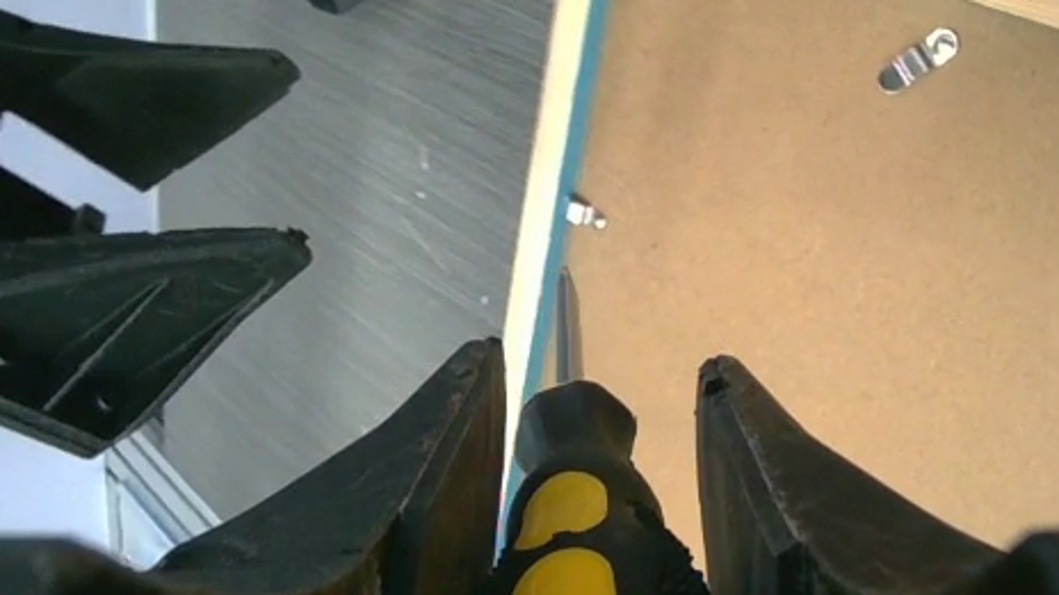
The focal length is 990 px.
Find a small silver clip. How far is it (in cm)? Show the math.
Location: (934, 49)
Edge pixels: (881, 87), (958, 34)
Span in pixels = sqrt((958 - 881)^2 + (87 - 34)^2) = 93 px
Real span: about 2.4 cm
Distance from the camera = focal length * real span / span in pixels = 990 * 2.4 / 93 = 25.5 cm
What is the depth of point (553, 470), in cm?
12.4
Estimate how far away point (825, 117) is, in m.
0.285
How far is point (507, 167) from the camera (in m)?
0.394
